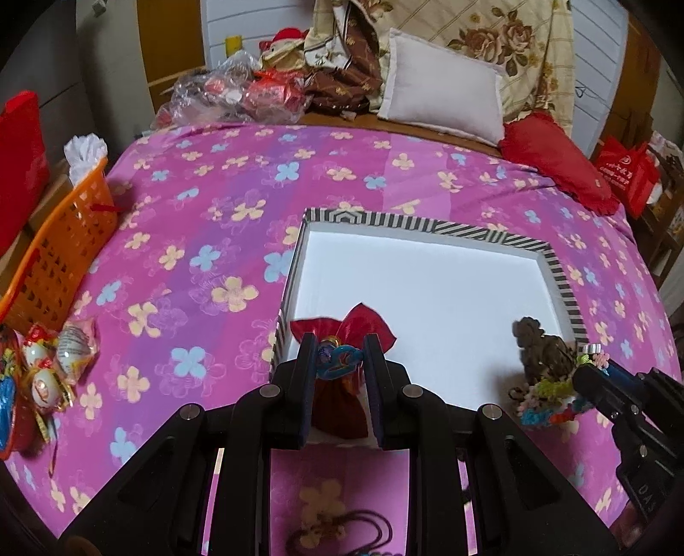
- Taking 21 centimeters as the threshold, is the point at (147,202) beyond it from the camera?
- yes
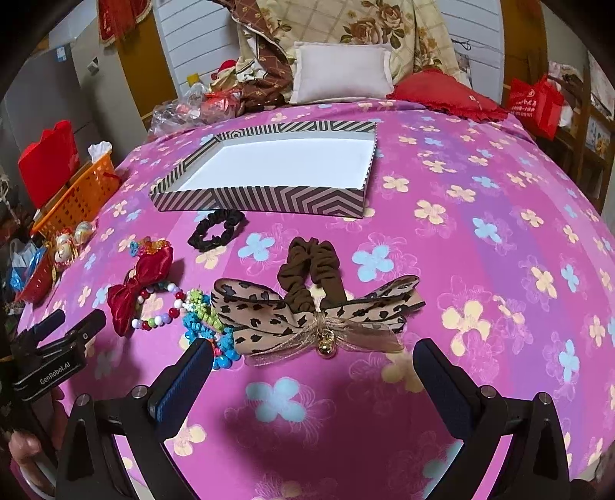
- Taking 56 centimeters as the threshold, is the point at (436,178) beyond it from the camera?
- no
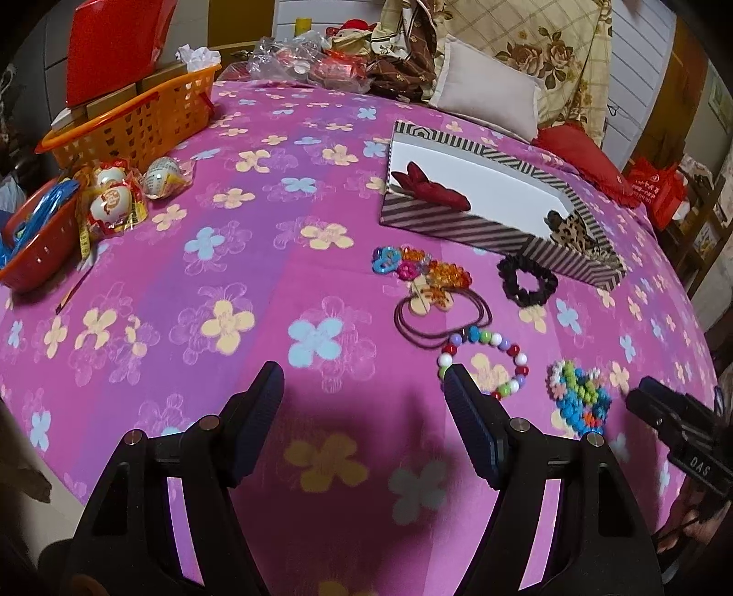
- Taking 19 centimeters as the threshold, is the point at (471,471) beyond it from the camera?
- no
